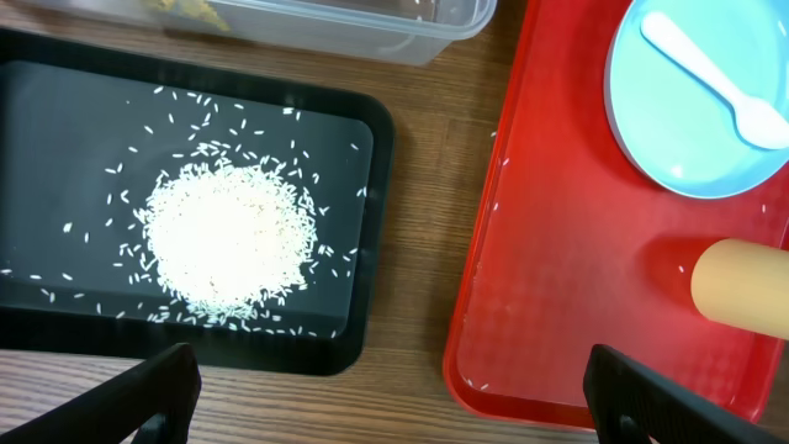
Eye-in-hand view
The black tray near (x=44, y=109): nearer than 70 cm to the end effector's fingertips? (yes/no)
Yes.
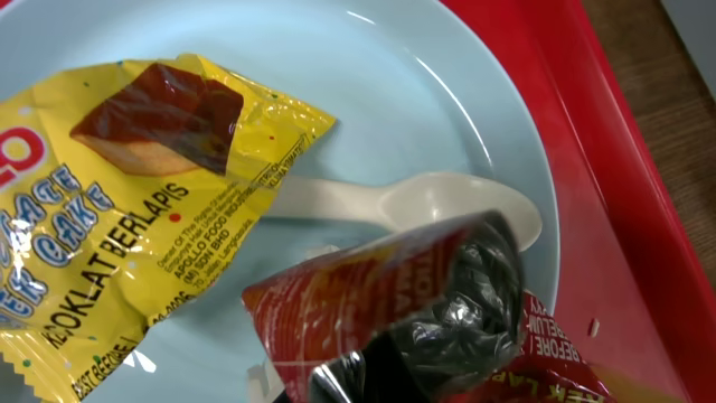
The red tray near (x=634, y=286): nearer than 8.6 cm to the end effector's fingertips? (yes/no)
No.
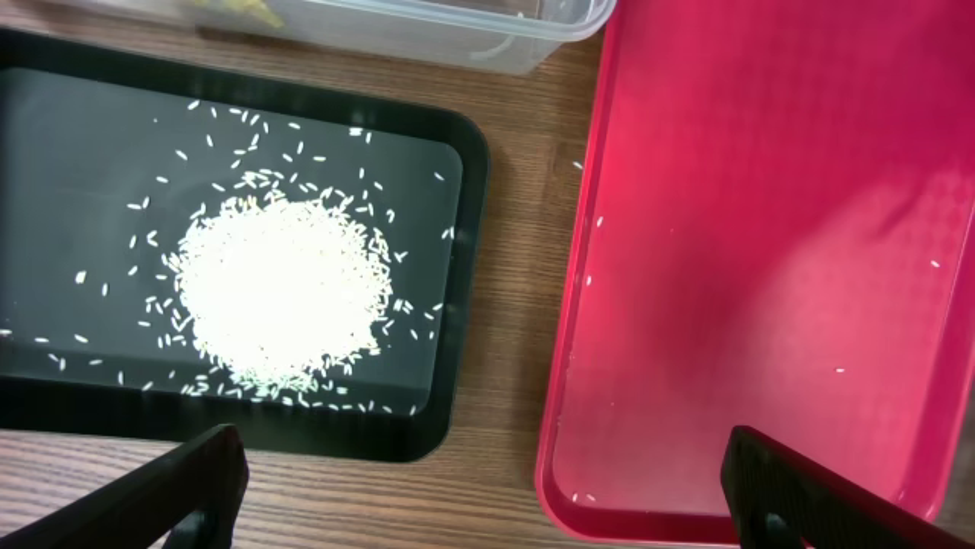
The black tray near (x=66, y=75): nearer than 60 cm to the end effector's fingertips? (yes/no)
Yes.
